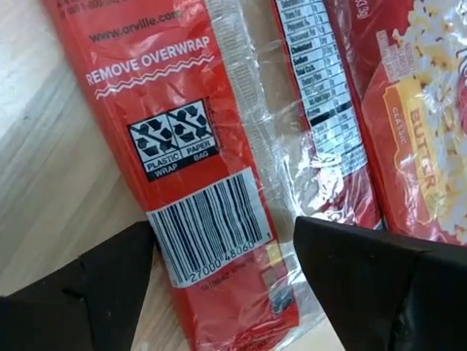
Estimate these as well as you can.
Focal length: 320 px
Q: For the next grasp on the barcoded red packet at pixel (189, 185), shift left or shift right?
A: Left.
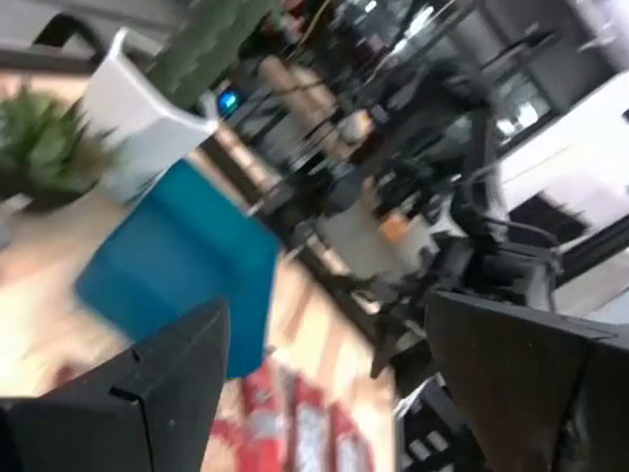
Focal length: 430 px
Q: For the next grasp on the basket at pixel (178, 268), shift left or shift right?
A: Left.
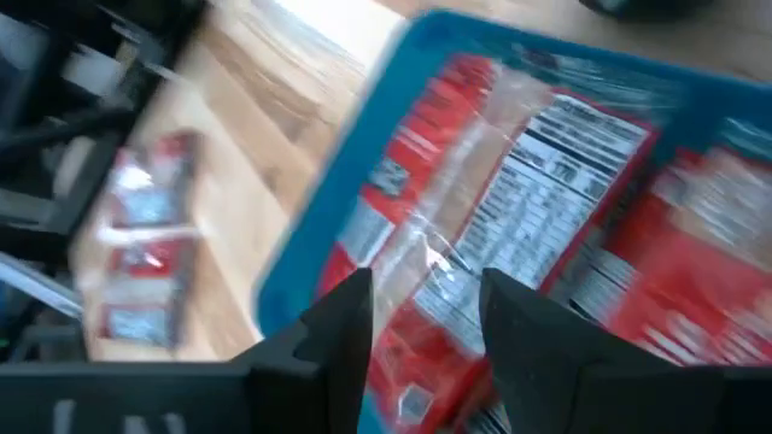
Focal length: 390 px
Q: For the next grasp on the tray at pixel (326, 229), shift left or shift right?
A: Left.
